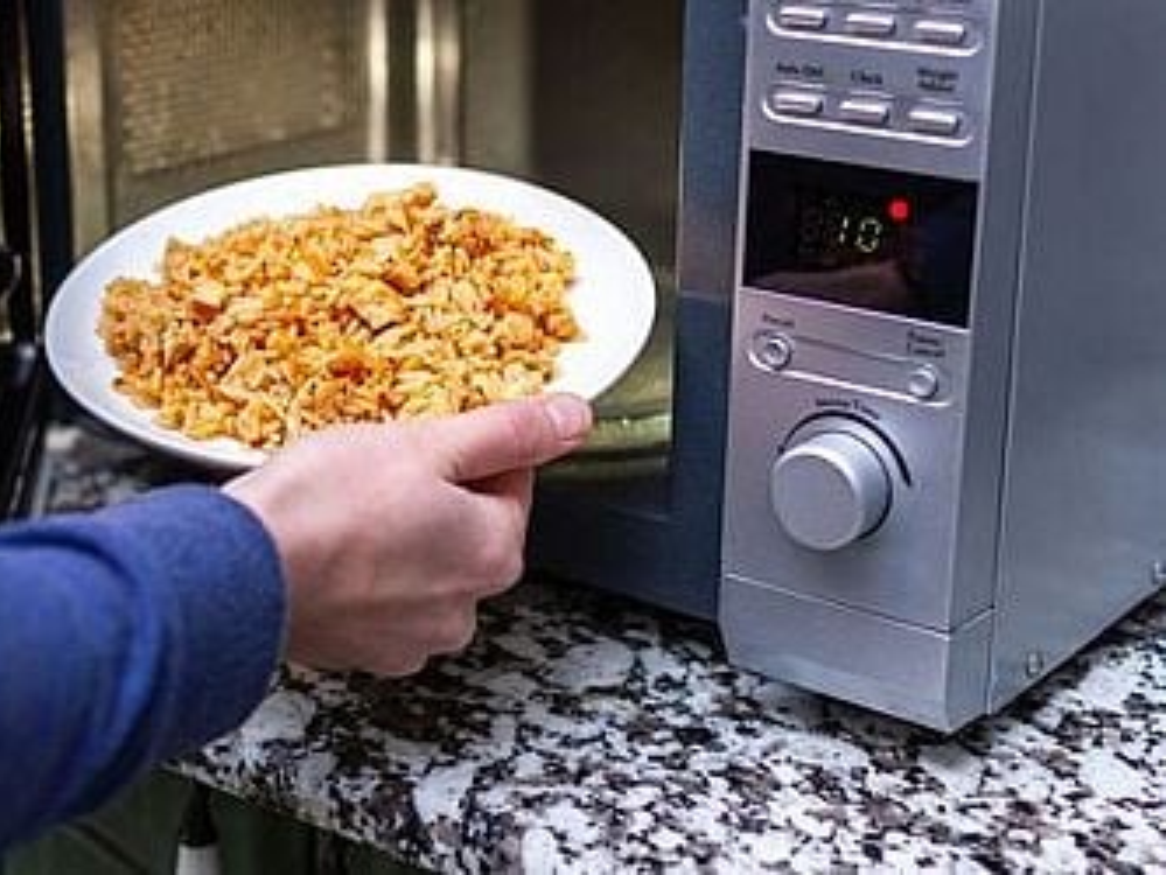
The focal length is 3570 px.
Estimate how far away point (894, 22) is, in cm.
130.5
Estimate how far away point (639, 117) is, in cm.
167.6
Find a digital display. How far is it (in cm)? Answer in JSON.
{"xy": [859, 236], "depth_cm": 135.7}
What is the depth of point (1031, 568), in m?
1.414
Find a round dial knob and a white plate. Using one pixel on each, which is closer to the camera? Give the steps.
Round dial knob: pixel (831, 488), depth ≈ 136.4 cm
White plate: pixel (348, 187), depth ≈ 166.1 cm
Depths: 136.4 < 166.1
Closer to the camera: round dial knob
